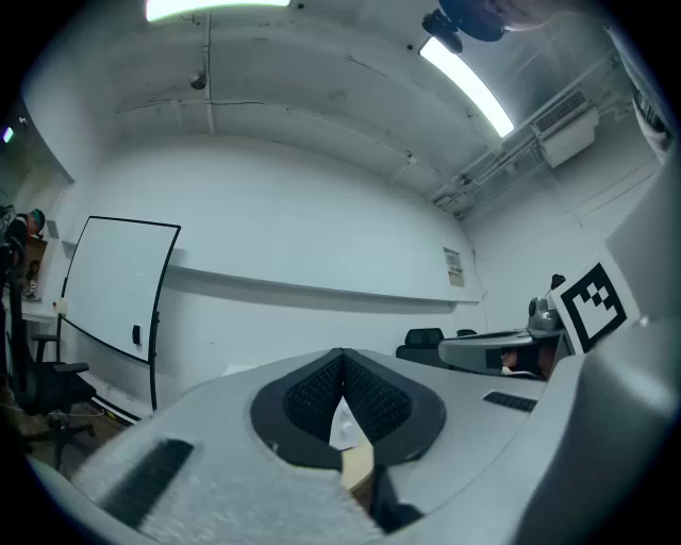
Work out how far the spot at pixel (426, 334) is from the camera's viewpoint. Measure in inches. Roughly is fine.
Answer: 49 inches
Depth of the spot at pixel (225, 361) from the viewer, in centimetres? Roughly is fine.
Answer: 89 centimetres
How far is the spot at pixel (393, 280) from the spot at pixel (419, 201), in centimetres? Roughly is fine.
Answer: 146 centimetres
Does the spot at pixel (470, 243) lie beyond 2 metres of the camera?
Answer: Yes
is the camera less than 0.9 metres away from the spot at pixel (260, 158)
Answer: No
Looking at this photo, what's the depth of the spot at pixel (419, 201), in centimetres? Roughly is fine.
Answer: 212 centimetres
